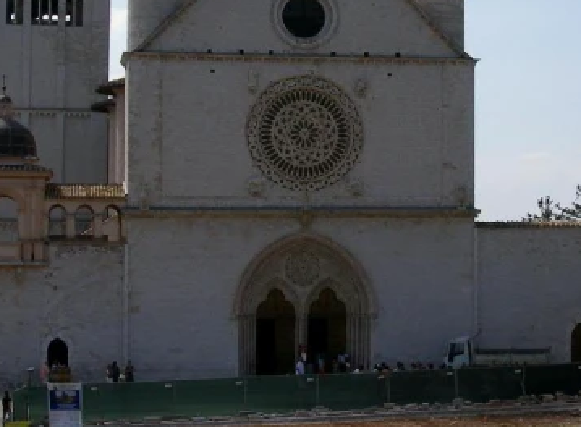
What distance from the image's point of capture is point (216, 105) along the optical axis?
4334cm

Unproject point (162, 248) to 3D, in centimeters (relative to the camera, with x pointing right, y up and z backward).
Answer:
(-383, -104, -4275)

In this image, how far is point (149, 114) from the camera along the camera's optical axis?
43.0m

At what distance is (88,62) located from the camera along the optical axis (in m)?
55.2

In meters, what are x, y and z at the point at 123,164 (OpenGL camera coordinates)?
(-5.40, 1.60, -46.21)

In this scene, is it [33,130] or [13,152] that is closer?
[13,152]

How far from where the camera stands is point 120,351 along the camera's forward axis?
42320 mm

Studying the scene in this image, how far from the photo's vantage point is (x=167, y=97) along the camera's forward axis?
4312 cm

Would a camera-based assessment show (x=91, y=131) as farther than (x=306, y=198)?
Yes

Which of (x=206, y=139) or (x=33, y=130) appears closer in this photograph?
(x=206, y=139)

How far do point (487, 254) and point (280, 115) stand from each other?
7.92 meters

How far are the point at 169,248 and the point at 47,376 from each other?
5.25 metres

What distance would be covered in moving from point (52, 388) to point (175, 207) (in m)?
10.3

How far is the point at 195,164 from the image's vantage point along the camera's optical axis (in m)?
43.2

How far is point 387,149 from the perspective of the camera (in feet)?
145

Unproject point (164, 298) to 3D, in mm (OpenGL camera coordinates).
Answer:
(-3771, -2541, -42630)

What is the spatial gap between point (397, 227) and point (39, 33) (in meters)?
18.6

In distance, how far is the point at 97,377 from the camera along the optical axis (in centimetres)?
4213

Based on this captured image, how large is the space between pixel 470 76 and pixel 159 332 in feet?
41.2

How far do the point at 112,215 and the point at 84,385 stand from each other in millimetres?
10047

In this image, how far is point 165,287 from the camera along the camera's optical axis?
140ft
